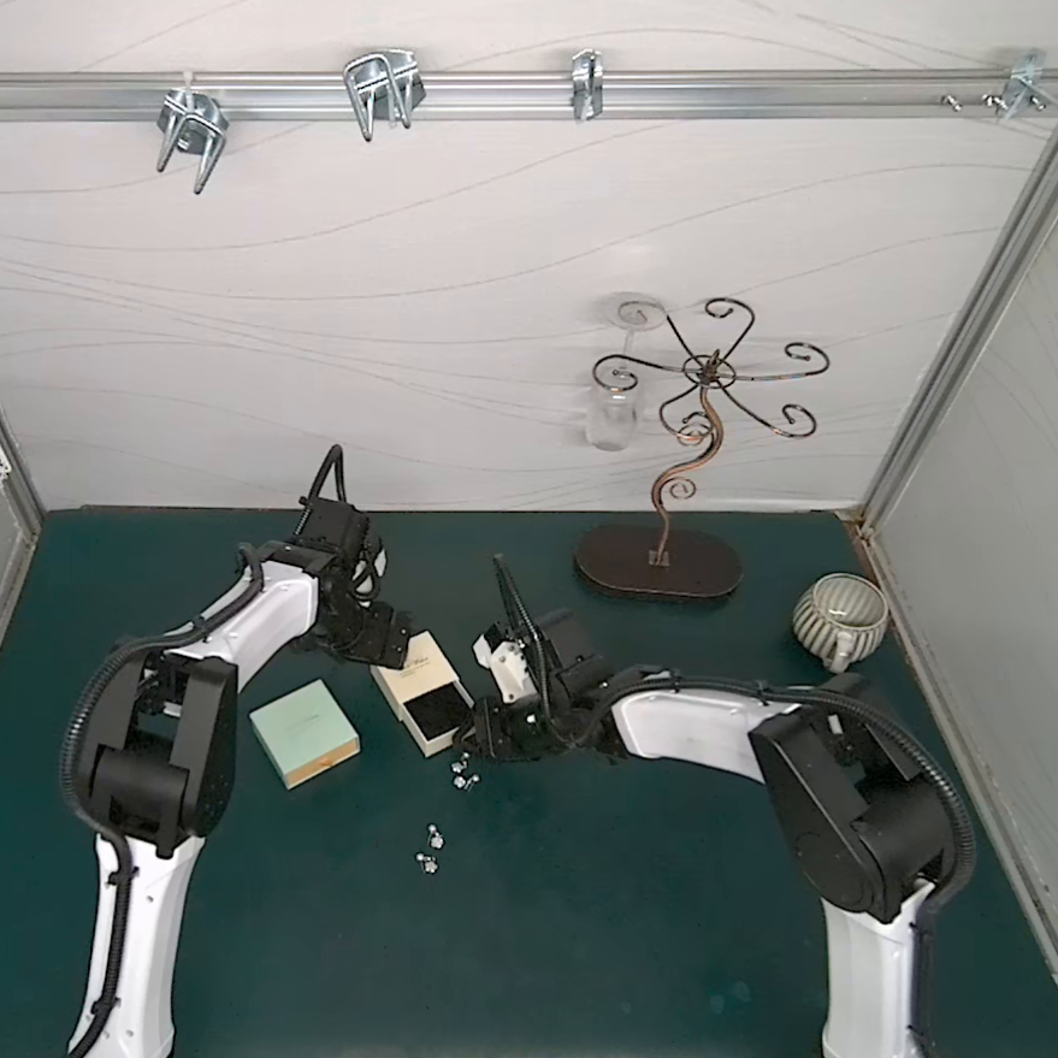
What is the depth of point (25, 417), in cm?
113.9
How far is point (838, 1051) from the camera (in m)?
0.65
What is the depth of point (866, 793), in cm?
56.2
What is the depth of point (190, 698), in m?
0.60
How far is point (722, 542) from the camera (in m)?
1.20
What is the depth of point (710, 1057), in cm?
80.1
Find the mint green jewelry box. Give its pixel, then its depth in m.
(307, 731), 0.977 m
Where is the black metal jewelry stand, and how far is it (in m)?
(657, 561), 1.169 m
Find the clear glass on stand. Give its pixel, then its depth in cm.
(613, 397), 105.4 cm
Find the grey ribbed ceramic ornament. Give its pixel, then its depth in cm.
(841, 615), 111.1 cm
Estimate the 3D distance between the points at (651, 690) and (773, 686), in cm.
10.8
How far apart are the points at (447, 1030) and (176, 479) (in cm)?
78.9
